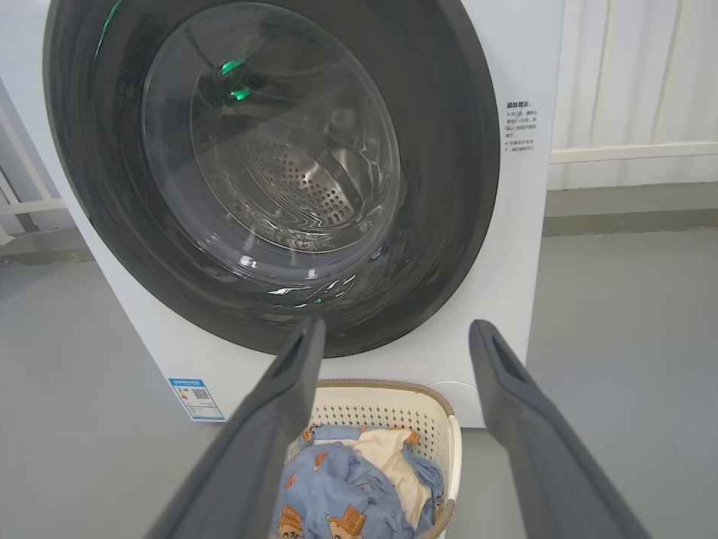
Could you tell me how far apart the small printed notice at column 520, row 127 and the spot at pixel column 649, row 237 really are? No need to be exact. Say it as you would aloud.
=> Thirty-nine inches
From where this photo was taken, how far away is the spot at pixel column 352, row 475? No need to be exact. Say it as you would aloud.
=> Nineteen inches
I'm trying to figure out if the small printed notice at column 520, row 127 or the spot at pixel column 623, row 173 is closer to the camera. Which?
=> The small printed notice at column 520, row 127
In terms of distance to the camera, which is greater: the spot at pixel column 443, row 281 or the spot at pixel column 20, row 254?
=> The spot at pixel column 20, row 254
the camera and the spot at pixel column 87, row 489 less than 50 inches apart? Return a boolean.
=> True
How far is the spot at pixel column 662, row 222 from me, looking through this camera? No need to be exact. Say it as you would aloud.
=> Forty-one inches
